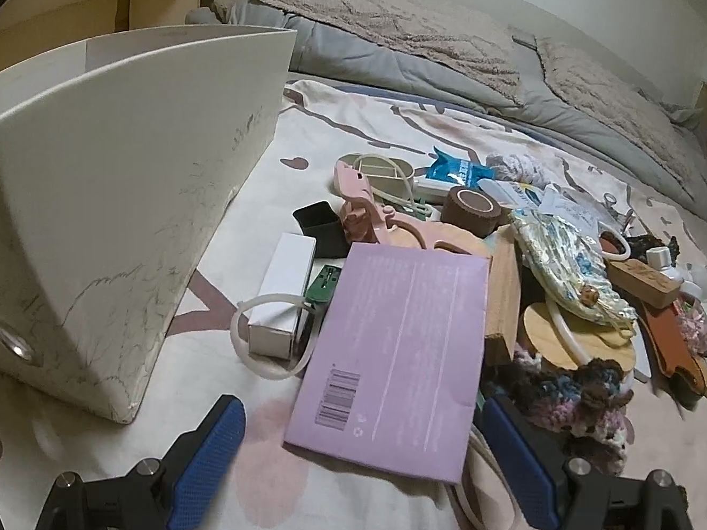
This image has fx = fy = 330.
**Were both items moved onto the same ray from the camera without changing their distances, which would be the occluder, the flat purple packet at pixel (x=395, y=339) or the brown tape roll? Format: JSON**
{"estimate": "the flat purple packet"}

**If the wooden block at pixel (x=503, y=292) were picked up and set down right beside the brown tape roll, would it have moved mostly away from the camera or toward the camera? Format: JSON**
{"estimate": "away from the camera"}

**If a sideways scanning beam hits the wooden block at pixel (x=503, y=292) after the flat purple packet at pixel (x=395, y=339), is it travelling toward the right or left? Format: JSON**
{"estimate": "right"}

**Assuming x increases rightward, does the brown tape roll have a smaller x-coordinate than the image's centre pixel? Format: JSON**
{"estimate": "no"}

